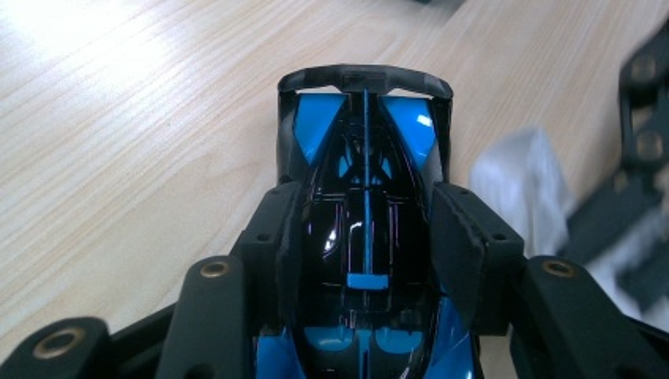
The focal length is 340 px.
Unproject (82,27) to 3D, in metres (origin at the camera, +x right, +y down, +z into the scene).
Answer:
(-0.149, -0.096, 0.201)

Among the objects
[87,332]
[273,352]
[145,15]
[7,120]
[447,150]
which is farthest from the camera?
[145,15]

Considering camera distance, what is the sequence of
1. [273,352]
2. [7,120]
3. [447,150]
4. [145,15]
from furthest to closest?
[145,15]
[7,120]
[447,150]
[273,352]

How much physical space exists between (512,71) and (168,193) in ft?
0.61

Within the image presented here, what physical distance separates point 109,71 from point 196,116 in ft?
0.20

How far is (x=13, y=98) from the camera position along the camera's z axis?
6.77 inches

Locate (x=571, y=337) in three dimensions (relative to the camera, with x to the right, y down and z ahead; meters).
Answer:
(0.033, 0.021, 0.047)

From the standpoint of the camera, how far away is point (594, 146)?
0.16 m

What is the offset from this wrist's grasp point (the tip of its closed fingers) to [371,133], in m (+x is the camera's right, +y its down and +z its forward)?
(0.004, -0.028, 0.012)

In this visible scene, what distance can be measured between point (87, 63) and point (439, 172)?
19.4cm

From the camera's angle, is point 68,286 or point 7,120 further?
point 7,120

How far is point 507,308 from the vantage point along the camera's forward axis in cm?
6.6

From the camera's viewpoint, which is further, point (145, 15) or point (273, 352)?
point (145, 15)

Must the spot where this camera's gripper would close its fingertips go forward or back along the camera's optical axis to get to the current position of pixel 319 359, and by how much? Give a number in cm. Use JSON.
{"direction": "back", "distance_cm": 1.9}

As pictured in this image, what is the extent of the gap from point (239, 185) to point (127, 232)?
0.05 metres

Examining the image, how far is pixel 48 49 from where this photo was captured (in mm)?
190

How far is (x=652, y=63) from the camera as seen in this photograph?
94 mm

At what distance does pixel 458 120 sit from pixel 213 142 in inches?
4.68

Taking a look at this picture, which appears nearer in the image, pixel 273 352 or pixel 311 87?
pixel 273 352

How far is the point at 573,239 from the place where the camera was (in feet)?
0.31

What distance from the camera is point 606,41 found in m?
0.20

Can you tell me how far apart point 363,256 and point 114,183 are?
0.12 meters

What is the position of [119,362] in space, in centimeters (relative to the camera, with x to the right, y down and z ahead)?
(-3.7, 3.0, 5.9)

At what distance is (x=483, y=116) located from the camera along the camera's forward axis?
172 millimetres

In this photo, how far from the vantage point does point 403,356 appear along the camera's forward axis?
95mm

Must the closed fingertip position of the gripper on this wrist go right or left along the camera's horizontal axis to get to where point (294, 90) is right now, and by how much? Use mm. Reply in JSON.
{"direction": "left", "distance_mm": 25}

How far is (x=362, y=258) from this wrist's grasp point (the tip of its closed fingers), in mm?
20
